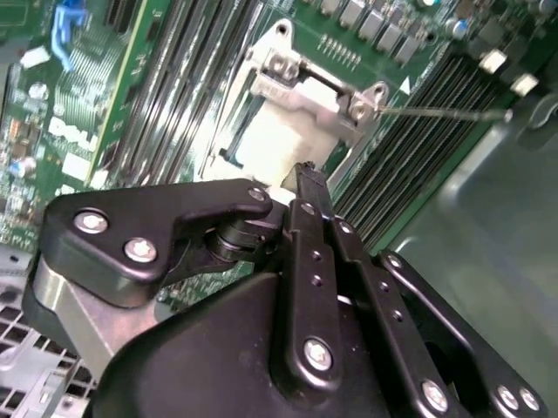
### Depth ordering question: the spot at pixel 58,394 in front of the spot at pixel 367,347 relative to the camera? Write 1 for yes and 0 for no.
0

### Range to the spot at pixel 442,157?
18.8 cm

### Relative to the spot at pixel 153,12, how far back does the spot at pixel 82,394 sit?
8.9 cm

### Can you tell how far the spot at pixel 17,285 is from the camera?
24.9 cm

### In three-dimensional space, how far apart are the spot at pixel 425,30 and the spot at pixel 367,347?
14.7 cm

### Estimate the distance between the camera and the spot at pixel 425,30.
15.9 cm

